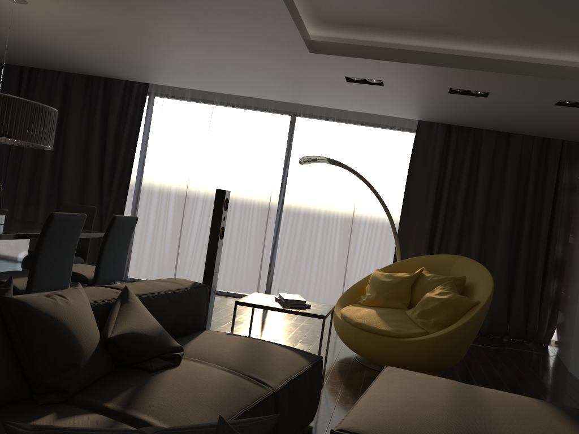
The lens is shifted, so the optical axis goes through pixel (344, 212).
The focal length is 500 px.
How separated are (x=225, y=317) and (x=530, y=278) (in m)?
3.66

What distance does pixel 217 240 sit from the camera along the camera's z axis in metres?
3.44

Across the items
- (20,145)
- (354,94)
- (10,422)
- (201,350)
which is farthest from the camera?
(354,94)

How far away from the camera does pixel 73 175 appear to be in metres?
6.33

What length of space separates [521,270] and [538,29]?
335 centimetres

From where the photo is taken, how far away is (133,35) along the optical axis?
4301 mm

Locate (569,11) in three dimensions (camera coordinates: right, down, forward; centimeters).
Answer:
(142, -127, 314)

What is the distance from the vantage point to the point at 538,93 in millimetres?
4288

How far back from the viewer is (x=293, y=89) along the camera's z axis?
5.36 metres

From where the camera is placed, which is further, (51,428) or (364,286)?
(364,286)

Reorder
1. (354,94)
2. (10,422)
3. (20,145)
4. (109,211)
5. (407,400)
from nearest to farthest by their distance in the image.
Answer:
(10,422) → (407,400) → (20,145) → (354,94) → (109,211)

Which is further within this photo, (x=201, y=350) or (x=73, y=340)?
(x=201, y=350)

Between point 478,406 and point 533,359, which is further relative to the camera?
point 533,359

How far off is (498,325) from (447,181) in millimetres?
1893

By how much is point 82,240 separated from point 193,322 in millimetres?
2558

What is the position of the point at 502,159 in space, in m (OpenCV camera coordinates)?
(1.96, -0.65, 6.13)

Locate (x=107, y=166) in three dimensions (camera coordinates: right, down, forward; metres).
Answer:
(-3.00, -0.58, 6.30)

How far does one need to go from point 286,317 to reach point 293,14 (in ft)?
11.1

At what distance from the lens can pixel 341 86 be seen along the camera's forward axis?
4946mm

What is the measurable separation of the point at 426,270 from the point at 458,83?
1728mm

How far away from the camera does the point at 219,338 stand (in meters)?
2.73

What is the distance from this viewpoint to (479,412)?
2.12 metres

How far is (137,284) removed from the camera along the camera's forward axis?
267 cm
